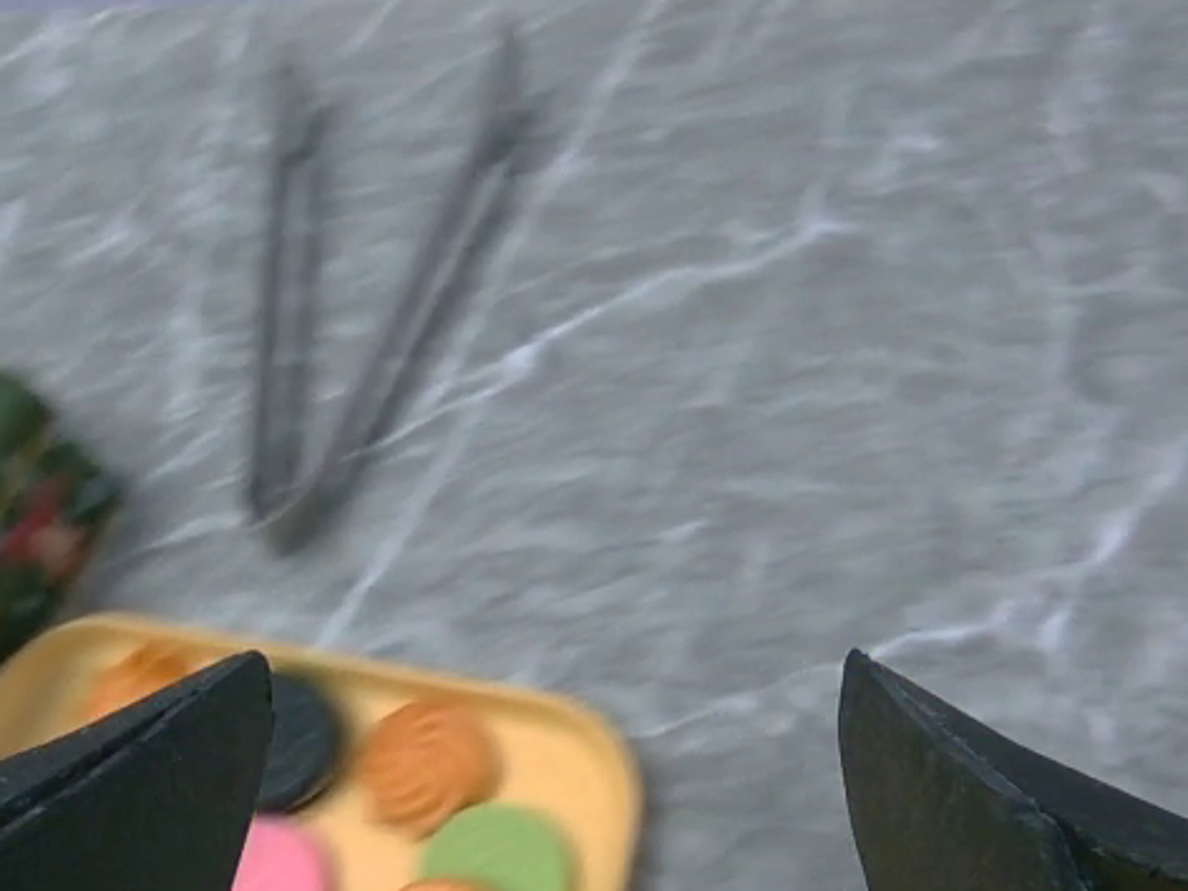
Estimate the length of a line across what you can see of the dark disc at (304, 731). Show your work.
Physical size ~ 3.9 cm
Edge pixels: (295, 810), (311, 682)
Size in pixels = sqrt((311 - 295)**2 + (810 - 682)**2) = 129 px
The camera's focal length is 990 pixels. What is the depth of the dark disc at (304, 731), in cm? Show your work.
Distance = focal length * physical size / size in pixels = 990 * 3.9 / 129 = 29.9 cm
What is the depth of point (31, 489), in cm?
33.0
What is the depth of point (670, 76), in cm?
47.5
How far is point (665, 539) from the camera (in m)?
0.342
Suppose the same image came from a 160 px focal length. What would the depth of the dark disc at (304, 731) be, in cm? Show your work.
Distance = focal length * physical size / size in pixels = 160 * 3.9 / 129 = 4.8 cm
